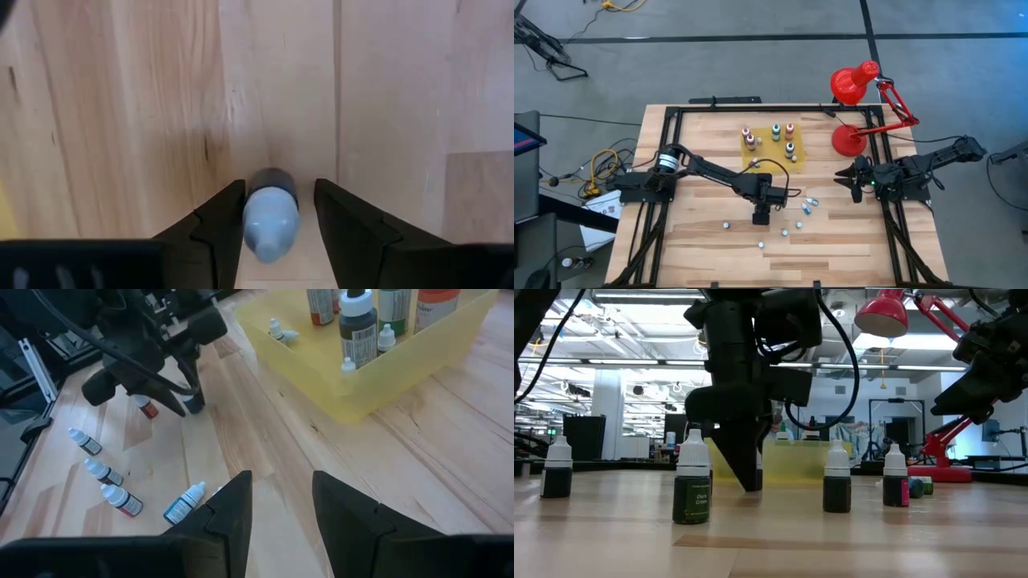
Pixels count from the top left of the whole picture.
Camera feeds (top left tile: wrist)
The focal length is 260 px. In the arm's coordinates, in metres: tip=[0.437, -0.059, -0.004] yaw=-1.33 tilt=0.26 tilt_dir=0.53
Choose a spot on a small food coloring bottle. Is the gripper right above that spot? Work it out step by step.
Small food coloring bottle: at (270, 221)
Where the gripper would land: (283, 192)
Gap right in the image ≈ -0.005 m
Gap up in the image ≈ -0.002 m
Image right, in the arm's axes = (cos(yaw), sin(yaw)) = (cos(-1.33), sin(-1.33)) = (0.238, -0.971)
Image up, in the arm's axes = (-sin(yaw), cos(yaw)) = (0.971, 0.238)
Move = gap right × image right + gap up × image up = -0.005 × (0.238, -0.971) + (-0.002) × (0.971, 0.238) = (-0.003, 0.004) m
Target = tip + move = (0.437, -0.059) + (-0.003, 0.004) = (0.434, -0.055) m
Length of the move = √((-0.003)² + 0.004²) = 0.005 m
Lined up (within 0.02 m)? 0.005 < 0.02, so yes
